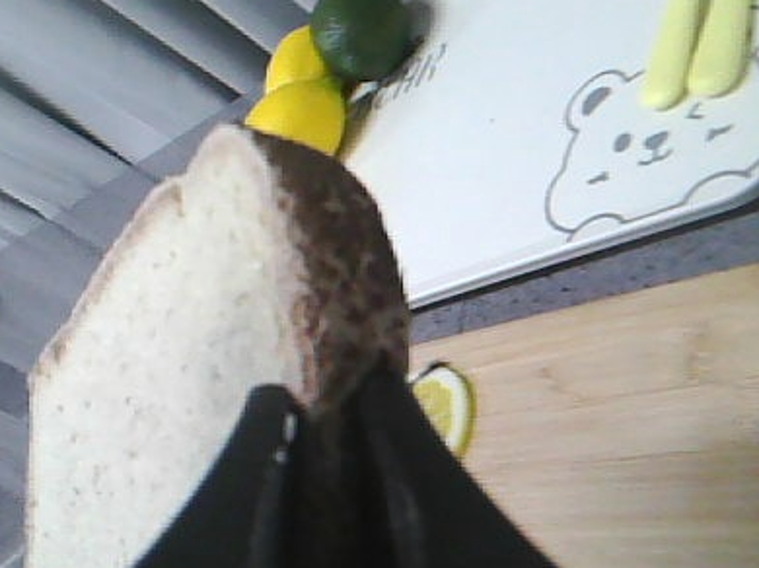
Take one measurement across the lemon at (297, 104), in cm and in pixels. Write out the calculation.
True span ≈ 5.3 cm
Opposite edges: (266, 95), (344, 120)
Span in the image = √((344 − 266)² + (120 − 95)²) = 82 px
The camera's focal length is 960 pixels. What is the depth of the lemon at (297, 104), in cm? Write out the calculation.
Depth = focal length × true span / span in the image = 960 × 5.3 / 82 = 62.0 cm
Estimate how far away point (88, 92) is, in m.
0.95
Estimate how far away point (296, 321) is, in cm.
11.6
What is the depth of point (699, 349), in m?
0.31
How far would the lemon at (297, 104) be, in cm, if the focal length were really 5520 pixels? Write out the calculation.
Depth = focal length × true span / span in the image = 5520 × 5.3 / 82 = 356.8 cm
